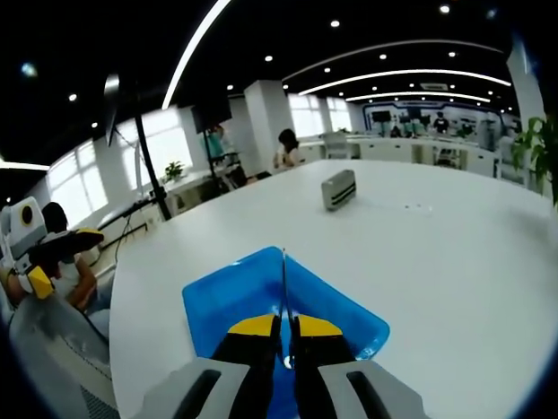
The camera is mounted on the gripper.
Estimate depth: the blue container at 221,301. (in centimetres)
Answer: 19.5 centimetres.
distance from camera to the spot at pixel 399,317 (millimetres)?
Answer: 138 millimetres.
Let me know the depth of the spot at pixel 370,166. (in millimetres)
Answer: 777 millimetres.
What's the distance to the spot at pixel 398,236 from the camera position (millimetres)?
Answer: 264 millimetres.
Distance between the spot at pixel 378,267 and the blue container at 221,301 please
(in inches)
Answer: 7.9 inches.
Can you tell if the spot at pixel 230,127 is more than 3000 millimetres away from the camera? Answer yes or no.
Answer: Yes.
